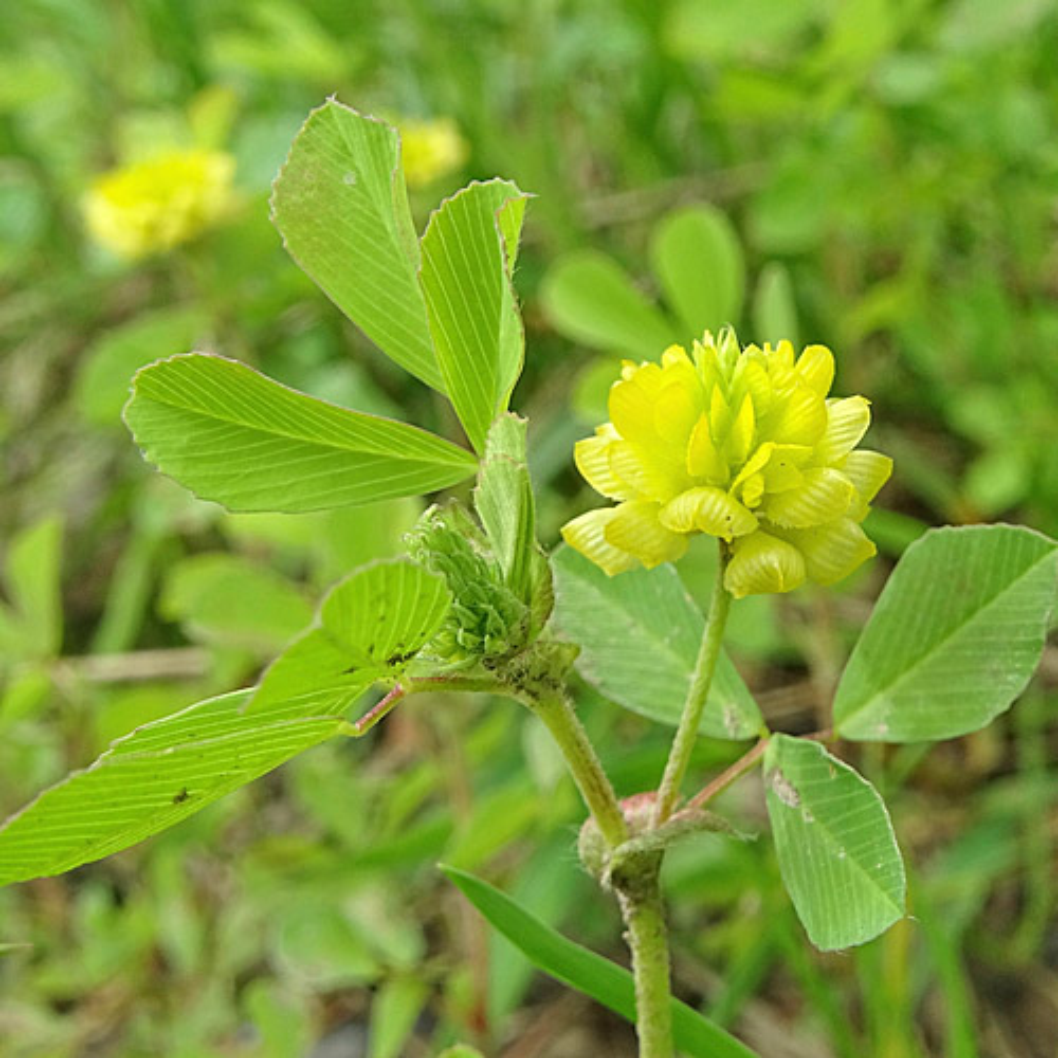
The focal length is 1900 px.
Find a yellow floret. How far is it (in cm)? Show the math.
Location: (733, 466)
Edge pixels: (576, 458), (889, 470)
Apparent span = √((889 − 576)² + (470 − 458)²) = 313 px
True span ≈ 1.1 cm
Depth = focal length × true span / apparent span = 1900 × 1.1 / 313 = 6.7 cm
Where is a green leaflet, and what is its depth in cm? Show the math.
Location: (278, 443)
Edge pixels: (125, 409), (468, 477)
Apparent span = √((468 − 125)² + (477 − 409)²) = 350 px
True span ≈ 1.3 cm
Depth = focal length × true span / apparent span = 1900 × 1.3 / 350 = 7.1 cm
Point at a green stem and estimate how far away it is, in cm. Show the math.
Location: (695, 697)
Edge pixels: (661, 824), (726, 549)
Apparent span = √((726 − 661)² + (824 − 549)²) = 283 px
True span ≈ 1.0 cm
Depth = focal length × true span / apparent span = 1900 × 1.0 / 283 = 6.7 cm
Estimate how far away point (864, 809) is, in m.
0.068
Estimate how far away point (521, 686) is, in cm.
6.5
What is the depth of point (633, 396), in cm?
6.5
